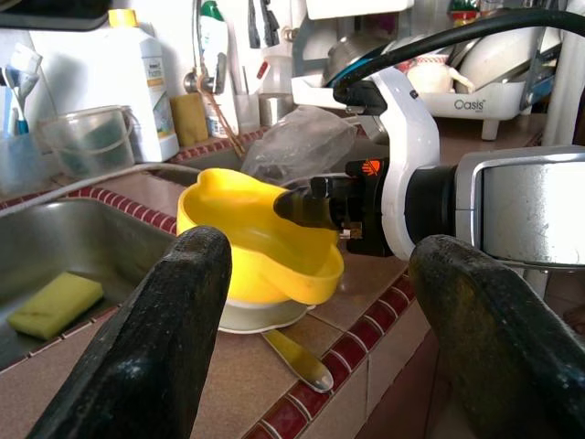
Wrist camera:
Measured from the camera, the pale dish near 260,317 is 23.1 centimeters away.
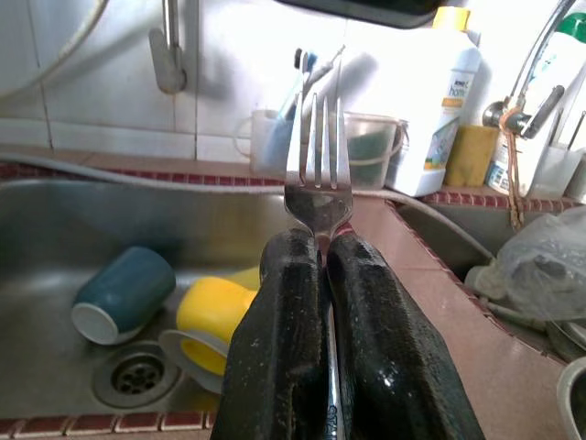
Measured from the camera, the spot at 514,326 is 49.9 centimeters away.
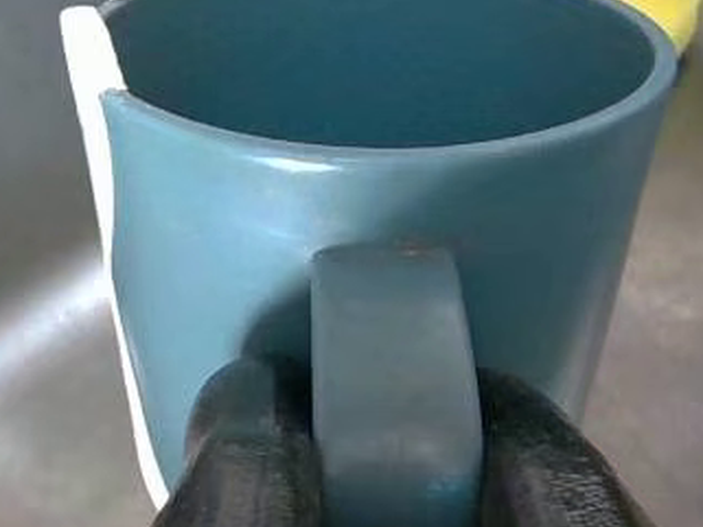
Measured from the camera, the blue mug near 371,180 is 9.0 centimeters away.
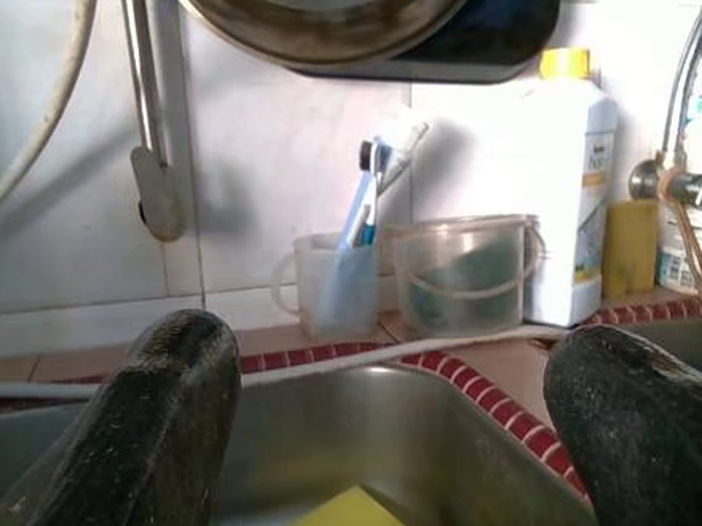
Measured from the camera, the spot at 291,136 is 53.0 centimeters away.
